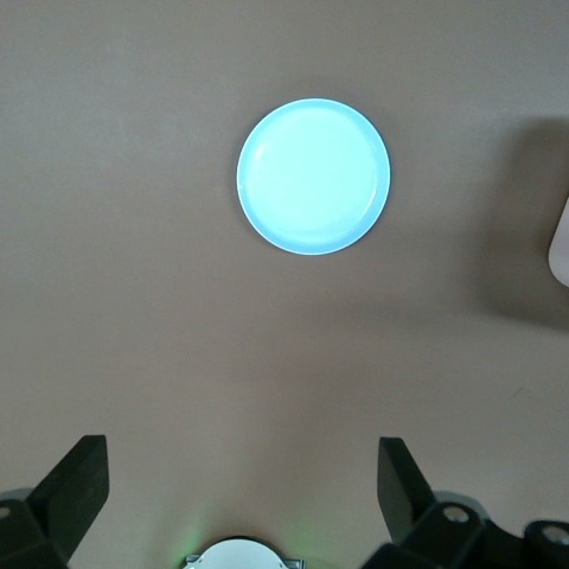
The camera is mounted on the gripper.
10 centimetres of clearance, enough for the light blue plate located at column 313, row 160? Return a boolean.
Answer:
false
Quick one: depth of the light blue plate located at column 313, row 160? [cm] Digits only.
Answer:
56.3
